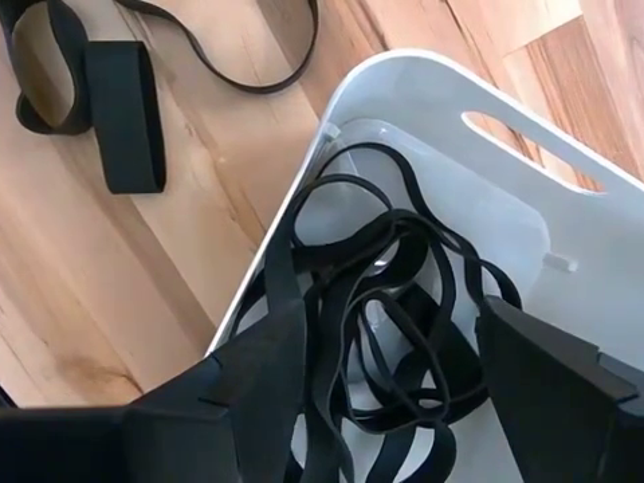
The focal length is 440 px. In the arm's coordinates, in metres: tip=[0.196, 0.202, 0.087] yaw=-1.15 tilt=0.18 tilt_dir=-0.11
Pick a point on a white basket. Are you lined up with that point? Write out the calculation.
White basket: pixel (527, 227)
Where the gripper would land: (366, 258)
Error right in the image: about 0.085 m
Error up in the image: about 0.004 m
Image right, in the arm's axes = (cos(yaw), sin(yaw)) = (cos(-1.15), sin(-1.15)) = (0.408, -0.913)
Image up, in the arm's axes = (-sin(yaw), cos(yaw)) = (0.913, 0.408)
Move = error right * image right + error up * image up = 0.085 * (0.408, -0.913) + 0.004 * (0.913, 0.408) = (0.038, -0.076) m
Goal = tip + move = (0.196, 0.202) + (0.038, -0.076) = (0.234, 0.126) m
Length of the move = sqrt(0.038^2 + (-0.076)^2) = 0.085 m
Lined up (within 0.02 m)? 0.085 >= 0.02, so no
